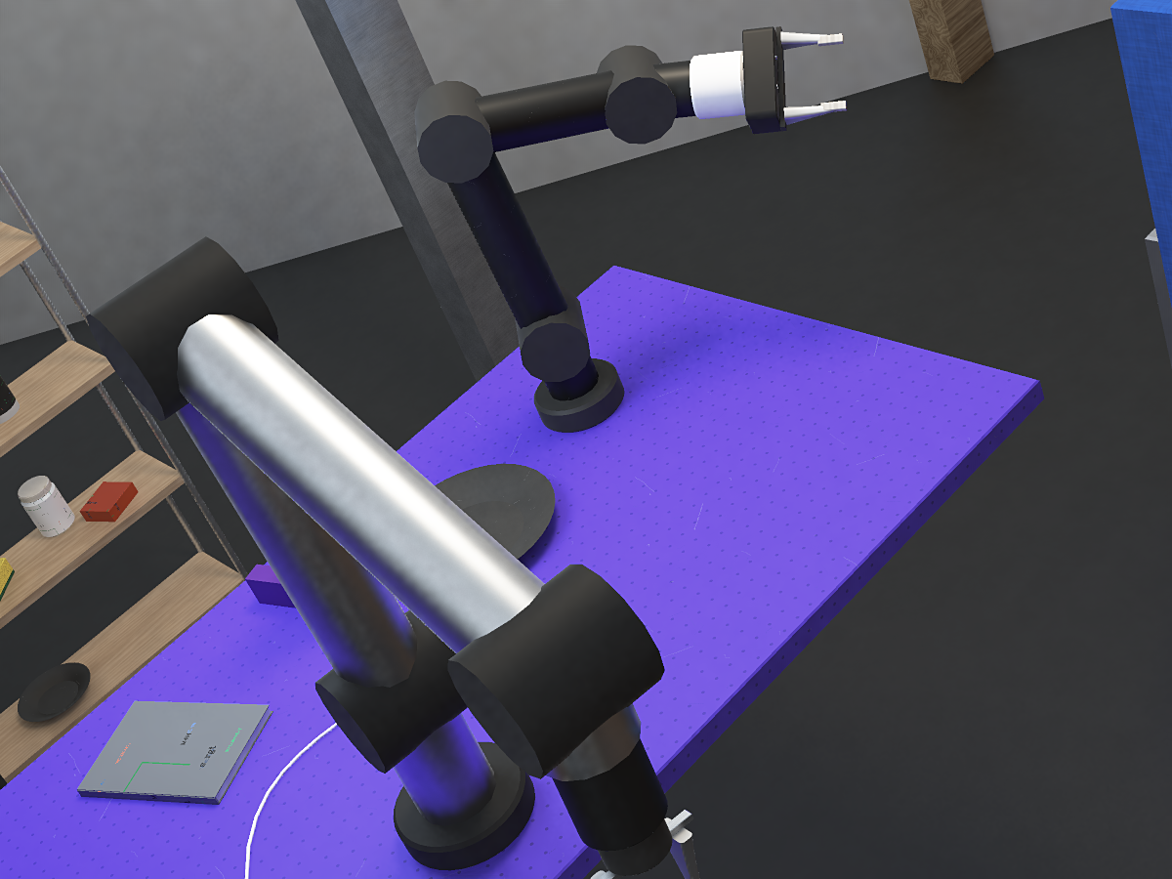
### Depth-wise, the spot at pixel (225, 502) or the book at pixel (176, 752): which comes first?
book at pixel (176, 752)

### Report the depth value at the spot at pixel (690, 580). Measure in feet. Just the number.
6.8

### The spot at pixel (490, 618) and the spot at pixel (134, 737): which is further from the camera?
spot at pixel (134, 737)

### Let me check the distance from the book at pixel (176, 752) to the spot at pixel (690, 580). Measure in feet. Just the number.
2.0

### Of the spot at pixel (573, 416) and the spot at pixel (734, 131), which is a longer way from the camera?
spot at pixel (734, 131)

